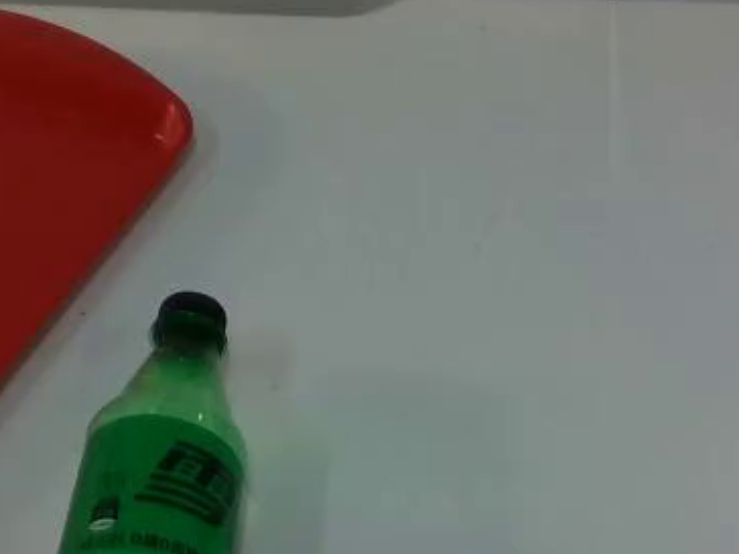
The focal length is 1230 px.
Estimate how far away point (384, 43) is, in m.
0.70
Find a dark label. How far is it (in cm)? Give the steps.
Location: (171, 494)
Endpoints: (78, 477), (234, 515)
Span in the image = √((234 − 78)² + (515 − 477)²) = 161 px
Actual span ≈ 5.7 cm
Distance from the camera = focal length × actual span / span in the image = 1230 × 5.7 / 161 = 43.5 cm
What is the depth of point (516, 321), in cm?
55.4
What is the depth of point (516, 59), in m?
0.69
